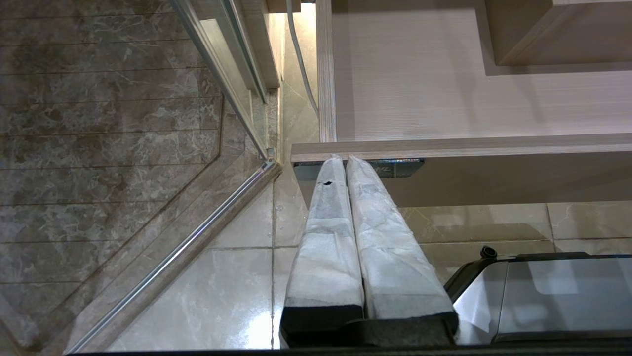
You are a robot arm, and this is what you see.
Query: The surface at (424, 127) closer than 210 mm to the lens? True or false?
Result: false
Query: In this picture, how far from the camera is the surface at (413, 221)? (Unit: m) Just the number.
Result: 0.649
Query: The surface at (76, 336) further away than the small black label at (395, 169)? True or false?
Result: true
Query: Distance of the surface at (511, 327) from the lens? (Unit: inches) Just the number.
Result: 14.9
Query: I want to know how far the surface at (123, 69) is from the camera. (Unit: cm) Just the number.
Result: 73.1
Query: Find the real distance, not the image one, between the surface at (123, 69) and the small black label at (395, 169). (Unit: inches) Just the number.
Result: 29.1
